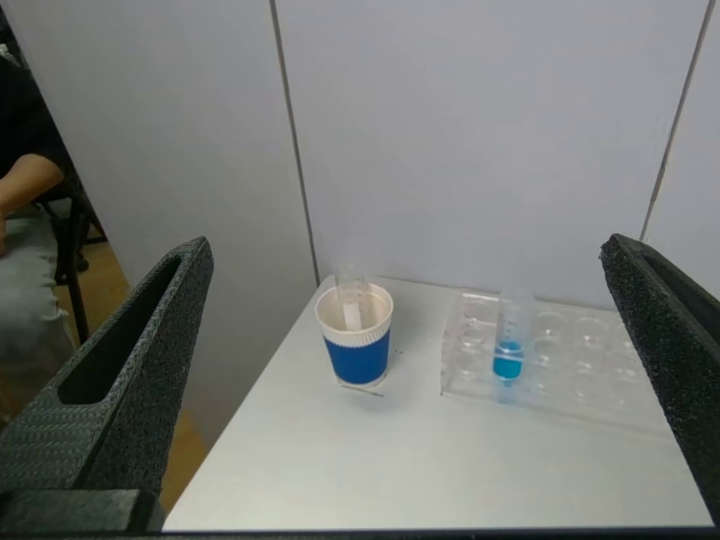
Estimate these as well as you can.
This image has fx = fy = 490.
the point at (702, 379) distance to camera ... 0.083 m.
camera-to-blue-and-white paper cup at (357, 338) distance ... 0.493 m.
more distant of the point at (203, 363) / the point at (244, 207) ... The point at (203, 363).
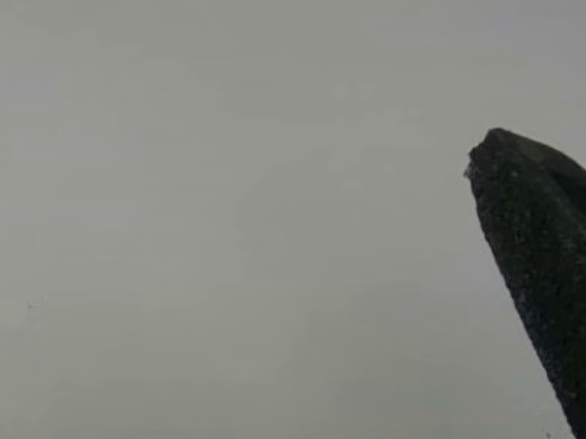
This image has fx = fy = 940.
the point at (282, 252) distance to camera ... 0.286 m.
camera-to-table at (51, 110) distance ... 0.313 m.
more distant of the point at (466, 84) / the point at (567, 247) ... The point at (466, 84).
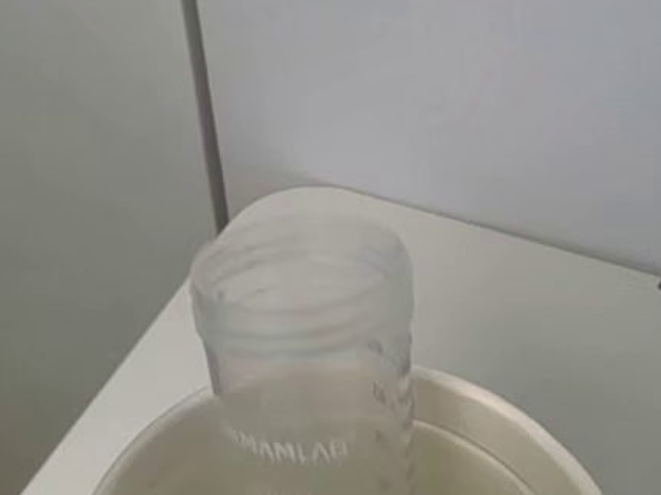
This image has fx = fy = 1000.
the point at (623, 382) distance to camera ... 0.315 m.
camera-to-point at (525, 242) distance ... 0.343 m.
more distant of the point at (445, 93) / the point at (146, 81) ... The point at (146, 81).
